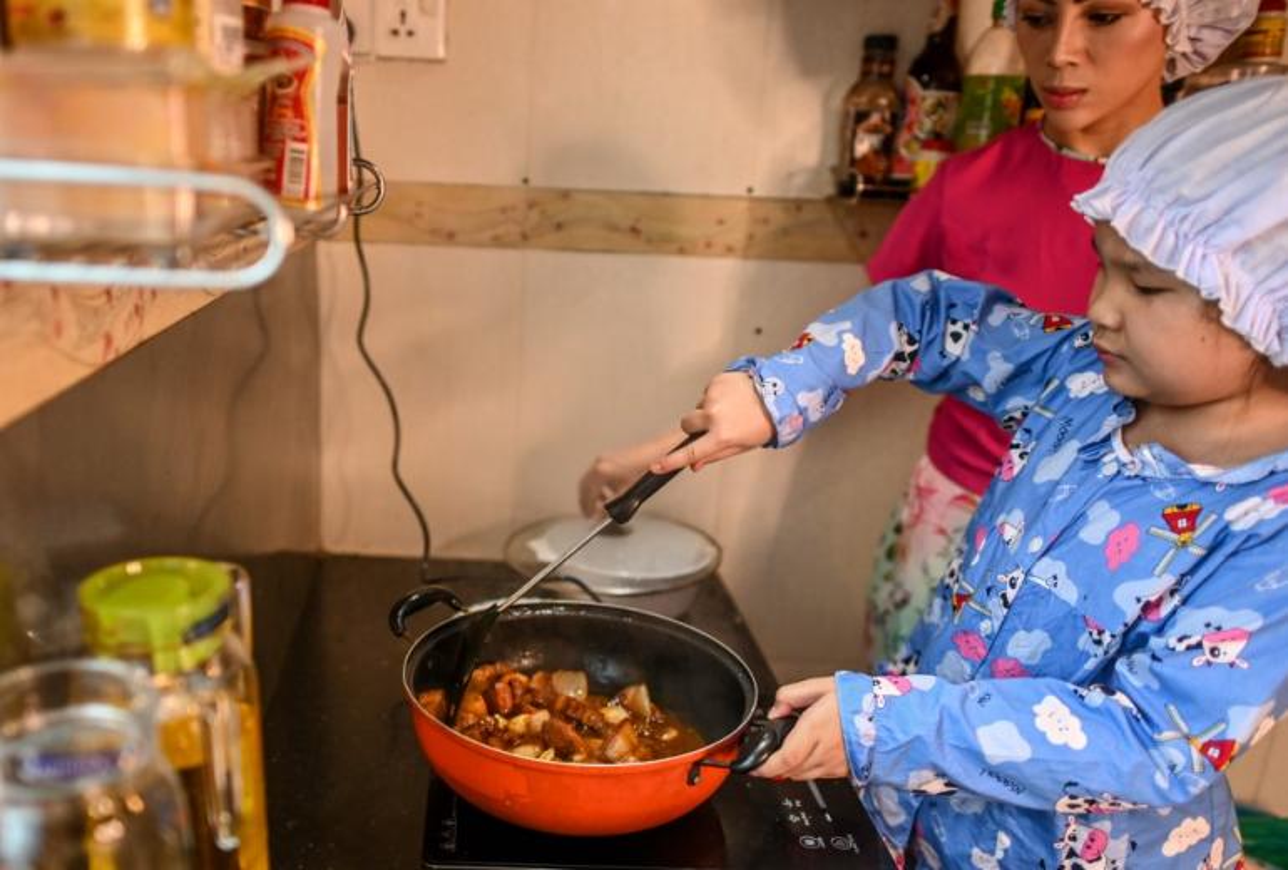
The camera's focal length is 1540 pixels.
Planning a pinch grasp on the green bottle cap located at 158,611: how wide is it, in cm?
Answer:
About 8.8 centimetres.
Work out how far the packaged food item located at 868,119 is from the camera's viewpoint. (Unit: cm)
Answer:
About 181.2 centimetres.
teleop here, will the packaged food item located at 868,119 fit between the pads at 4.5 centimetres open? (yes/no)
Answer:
No.
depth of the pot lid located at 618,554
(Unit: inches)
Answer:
About 69.2 inches.
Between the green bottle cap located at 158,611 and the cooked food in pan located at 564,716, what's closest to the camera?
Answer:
The green bottle cap.
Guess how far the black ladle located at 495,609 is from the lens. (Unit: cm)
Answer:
About 137.5 centimetres.
